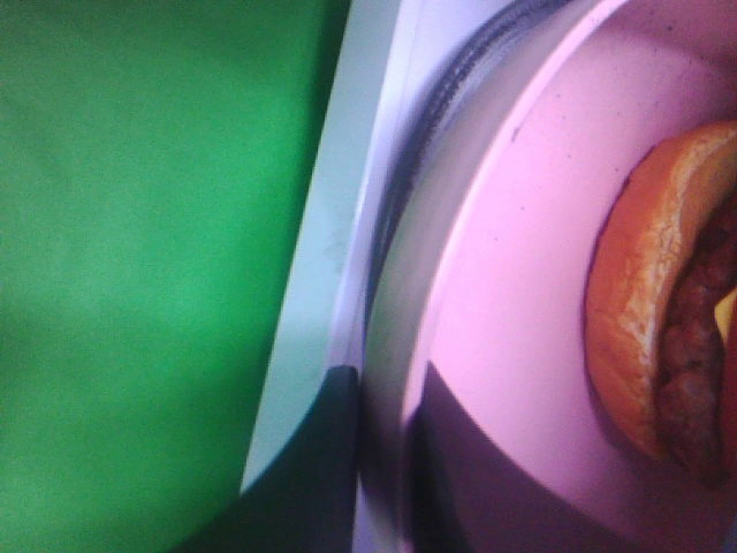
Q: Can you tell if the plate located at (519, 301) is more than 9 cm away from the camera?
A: yes
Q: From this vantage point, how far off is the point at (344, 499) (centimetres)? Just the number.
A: 7.5
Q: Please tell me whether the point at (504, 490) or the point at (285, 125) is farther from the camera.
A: point at (285, 125)
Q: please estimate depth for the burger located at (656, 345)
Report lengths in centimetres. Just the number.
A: 15.4
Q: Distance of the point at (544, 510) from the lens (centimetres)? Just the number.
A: 7.0
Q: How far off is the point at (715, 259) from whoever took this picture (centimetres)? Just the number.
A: 15.2
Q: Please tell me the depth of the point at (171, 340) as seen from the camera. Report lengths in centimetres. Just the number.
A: 17.4
